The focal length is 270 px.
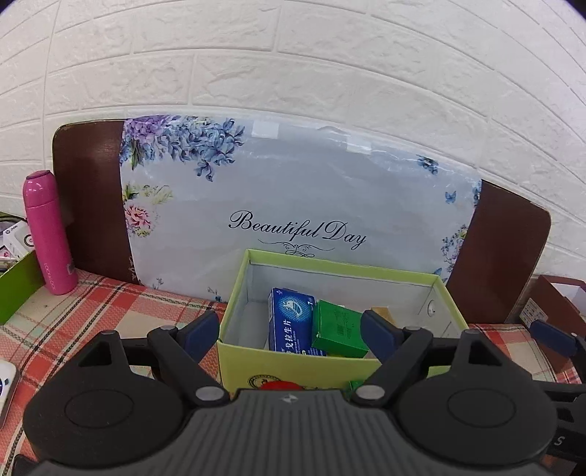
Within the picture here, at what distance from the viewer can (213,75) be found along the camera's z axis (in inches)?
10.48

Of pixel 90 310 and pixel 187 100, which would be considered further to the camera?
pixel 90 310

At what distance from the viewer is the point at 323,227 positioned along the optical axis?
0.329m

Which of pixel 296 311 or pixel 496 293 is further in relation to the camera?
pixel 496 293

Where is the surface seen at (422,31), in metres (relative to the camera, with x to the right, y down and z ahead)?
(0.163, -0.265, 0.223)

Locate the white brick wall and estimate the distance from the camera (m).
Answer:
[329, 55], 0.252 m

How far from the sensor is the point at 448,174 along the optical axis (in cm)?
28.9

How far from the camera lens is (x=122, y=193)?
0.310 meters

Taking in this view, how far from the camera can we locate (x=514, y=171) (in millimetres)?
296

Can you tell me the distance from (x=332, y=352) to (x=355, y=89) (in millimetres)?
295

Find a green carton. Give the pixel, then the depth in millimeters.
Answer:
(338, 325), 287 millimeters

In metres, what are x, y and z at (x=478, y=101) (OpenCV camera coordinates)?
(0.252, -0.194, 0.258)

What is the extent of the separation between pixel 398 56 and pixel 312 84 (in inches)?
4.49

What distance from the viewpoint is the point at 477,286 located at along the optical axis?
366 mm

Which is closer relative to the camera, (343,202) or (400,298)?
(343,202)

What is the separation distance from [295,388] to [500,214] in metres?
0.363

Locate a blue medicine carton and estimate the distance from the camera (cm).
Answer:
[289, 322], 28.6 cm

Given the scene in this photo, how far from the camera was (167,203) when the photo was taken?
0.316 metres

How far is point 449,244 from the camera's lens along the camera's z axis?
0.333m

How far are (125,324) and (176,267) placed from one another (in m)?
0.112
